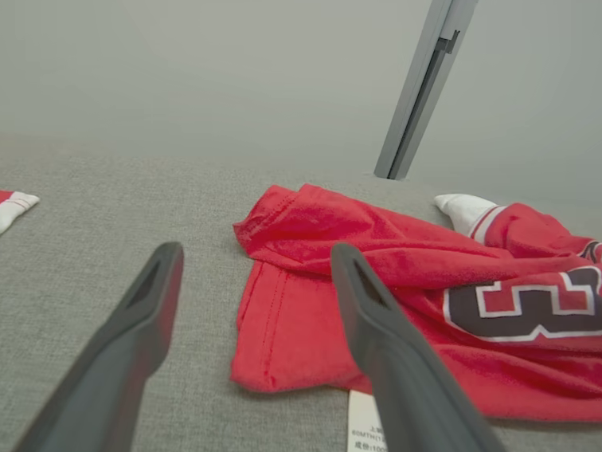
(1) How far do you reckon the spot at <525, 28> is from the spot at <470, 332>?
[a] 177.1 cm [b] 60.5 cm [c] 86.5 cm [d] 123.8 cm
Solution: b
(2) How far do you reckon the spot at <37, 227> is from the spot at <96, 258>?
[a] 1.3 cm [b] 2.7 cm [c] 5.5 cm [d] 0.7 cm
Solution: c
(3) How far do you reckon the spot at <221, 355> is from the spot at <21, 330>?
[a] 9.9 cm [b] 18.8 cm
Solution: a
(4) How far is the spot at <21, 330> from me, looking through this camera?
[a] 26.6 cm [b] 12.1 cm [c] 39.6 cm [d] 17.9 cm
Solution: d
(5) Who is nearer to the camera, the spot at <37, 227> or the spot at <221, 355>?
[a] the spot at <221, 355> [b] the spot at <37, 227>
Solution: a
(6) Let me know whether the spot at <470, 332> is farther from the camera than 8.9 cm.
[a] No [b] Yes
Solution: b
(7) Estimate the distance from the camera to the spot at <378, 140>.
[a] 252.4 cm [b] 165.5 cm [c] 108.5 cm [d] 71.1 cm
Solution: d
